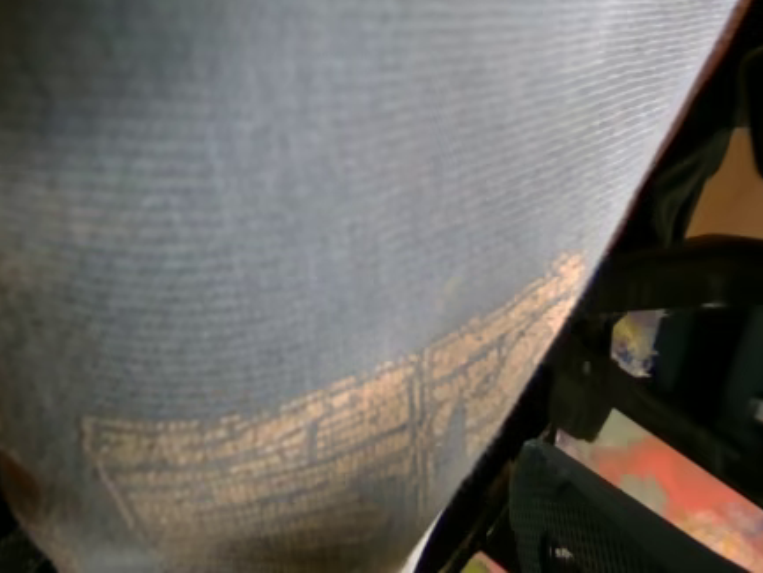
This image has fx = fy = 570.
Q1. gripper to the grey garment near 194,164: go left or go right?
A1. left

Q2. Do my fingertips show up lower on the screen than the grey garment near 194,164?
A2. yes

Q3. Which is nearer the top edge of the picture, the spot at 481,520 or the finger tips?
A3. the finger tips

